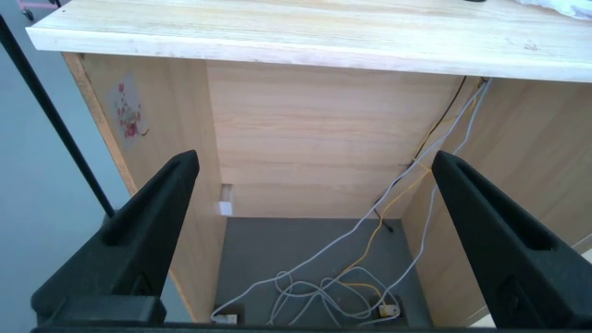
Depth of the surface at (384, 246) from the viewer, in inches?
49.1 in.
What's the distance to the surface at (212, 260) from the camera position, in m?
0.974 m.
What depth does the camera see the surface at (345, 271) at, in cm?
116.7 cm.
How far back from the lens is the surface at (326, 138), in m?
1.004 m.
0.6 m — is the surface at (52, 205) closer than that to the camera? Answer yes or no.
No.
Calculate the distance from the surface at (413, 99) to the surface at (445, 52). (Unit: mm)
683 mm.
